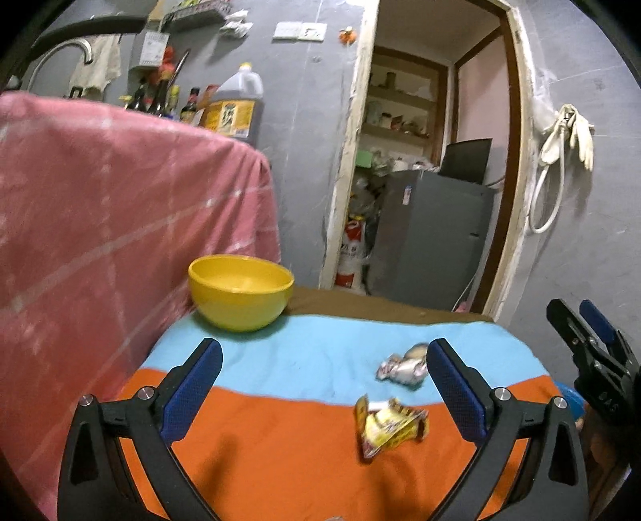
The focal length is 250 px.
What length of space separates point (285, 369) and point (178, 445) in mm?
138

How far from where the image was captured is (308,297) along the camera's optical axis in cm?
39.4

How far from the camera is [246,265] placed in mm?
365

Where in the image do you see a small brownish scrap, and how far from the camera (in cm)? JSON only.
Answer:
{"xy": [416, 351], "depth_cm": 28.8}

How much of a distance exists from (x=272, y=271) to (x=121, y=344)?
9.23 inches

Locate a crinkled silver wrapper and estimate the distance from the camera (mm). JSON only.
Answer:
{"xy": [402, 367], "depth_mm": 243}

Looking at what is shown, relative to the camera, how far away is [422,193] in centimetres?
105.0

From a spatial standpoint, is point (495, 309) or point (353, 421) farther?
point (495, 309)

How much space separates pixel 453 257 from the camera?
3.777ft

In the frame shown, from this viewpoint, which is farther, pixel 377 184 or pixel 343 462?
pixel 377 184

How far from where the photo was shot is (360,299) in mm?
404

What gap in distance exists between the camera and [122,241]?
0.168 metres

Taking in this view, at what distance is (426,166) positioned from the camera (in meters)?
1.761

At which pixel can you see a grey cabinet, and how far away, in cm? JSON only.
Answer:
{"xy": [433, 237], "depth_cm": 112.0}

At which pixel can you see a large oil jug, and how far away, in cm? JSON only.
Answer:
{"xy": [236, 108], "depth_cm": 45.0}

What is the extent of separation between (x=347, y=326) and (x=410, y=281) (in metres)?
0.970

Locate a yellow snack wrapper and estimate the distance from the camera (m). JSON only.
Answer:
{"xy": [390, 427], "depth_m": 0.158}

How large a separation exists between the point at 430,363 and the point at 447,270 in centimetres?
123.5

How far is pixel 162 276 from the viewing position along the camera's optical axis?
252 millimetres

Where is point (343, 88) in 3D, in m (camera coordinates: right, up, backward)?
(0.068, 0.562, -0.609)

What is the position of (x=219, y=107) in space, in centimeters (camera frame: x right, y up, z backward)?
(-24.0, 38.3, -44.7)

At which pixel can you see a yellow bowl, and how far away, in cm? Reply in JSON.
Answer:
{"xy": [240, 292], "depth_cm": 24.4}
